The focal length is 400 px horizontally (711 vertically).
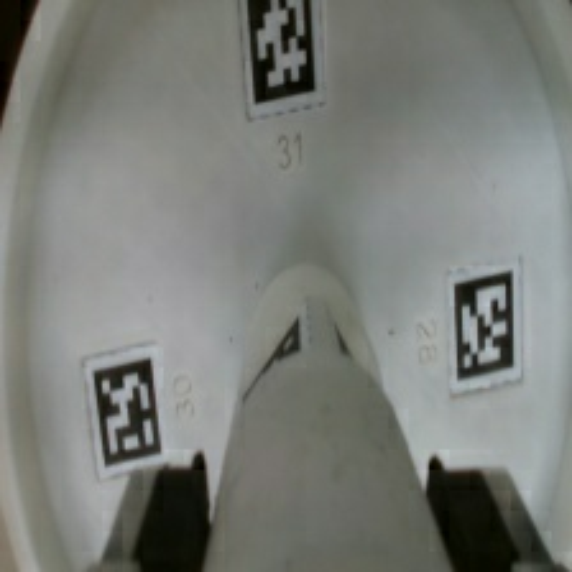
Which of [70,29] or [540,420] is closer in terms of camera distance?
[70,29]

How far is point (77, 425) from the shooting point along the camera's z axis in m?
0.140

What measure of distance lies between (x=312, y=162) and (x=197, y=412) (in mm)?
62

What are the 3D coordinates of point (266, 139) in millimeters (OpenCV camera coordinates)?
(-8, -26, 130)

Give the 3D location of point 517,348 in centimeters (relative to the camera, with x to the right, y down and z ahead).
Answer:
(7.8, 1.3, 13.8)

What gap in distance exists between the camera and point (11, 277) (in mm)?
127

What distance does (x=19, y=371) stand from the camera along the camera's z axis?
13.2 centimetres

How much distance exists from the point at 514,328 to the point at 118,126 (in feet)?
0.447

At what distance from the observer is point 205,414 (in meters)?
0.140

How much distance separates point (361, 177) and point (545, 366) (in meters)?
0.073

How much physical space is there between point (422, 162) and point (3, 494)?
148 mm

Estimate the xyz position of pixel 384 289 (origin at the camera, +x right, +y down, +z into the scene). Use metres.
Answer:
(0.032, 0.002, 0.136)

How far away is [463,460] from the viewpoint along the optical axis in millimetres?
143

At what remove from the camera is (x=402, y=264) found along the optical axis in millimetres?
135

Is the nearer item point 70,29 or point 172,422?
point 70,29

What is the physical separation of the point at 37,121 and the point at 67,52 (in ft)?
0.049

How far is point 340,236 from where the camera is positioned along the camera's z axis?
0.440 ft

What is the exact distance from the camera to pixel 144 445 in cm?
14.1

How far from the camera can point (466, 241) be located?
0.135 m
